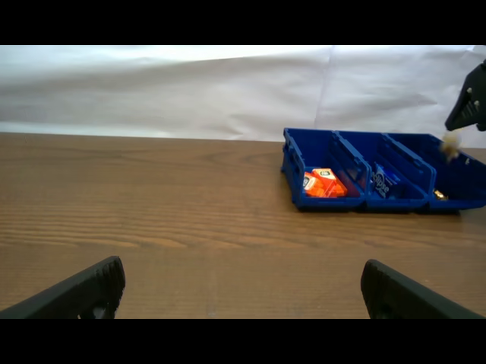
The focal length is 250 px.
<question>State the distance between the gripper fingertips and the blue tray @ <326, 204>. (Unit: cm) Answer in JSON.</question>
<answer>{"value_cm": 30.1}</answer>
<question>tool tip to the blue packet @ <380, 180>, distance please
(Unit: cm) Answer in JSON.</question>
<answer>{"value_cm": 40.4}</answer>
